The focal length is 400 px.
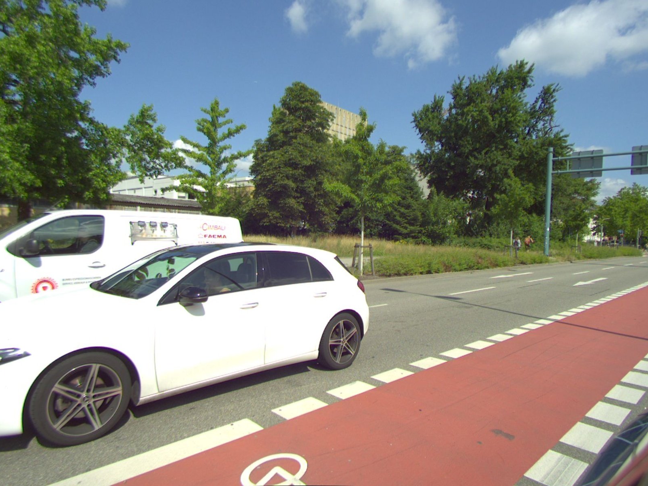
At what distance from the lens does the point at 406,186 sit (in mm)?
36463

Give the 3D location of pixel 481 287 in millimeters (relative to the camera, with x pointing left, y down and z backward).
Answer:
(-5092, 1385, -13313)

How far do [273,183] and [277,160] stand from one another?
4054mm

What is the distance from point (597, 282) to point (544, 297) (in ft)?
21.1

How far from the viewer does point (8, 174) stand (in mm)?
13097

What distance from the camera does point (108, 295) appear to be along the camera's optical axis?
3.34 m

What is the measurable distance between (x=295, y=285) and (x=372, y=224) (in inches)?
1339

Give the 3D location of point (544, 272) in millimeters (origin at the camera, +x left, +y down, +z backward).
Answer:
(-10494, 1354, -19782)

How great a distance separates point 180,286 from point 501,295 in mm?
10282

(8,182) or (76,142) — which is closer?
(8,182)

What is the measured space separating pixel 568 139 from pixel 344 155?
1235 inches

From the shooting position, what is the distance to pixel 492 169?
38.5 m

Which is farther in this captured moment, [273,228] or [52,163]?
[273,228]

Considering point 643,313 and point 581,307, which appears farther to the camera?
point 581,307

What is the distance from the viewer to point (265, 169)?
25.7 meters

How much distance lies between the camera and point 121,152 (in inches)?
709

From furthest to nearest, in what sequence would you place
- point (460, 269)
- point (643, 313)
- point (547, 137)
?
point (547, 137)
point (460, 269)
point (643, 313)

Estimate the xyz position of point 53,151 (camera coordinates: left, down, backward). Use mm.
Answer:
(10210, -3314, -14669)

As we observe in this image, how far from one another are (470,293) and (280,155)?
16.9m

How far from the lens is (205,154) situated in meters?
20.9

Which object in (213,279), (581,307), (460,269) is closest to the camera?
(213,279)

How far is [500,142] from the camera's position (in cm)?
3836

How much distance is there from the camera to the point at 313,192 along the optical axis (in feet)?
87.2
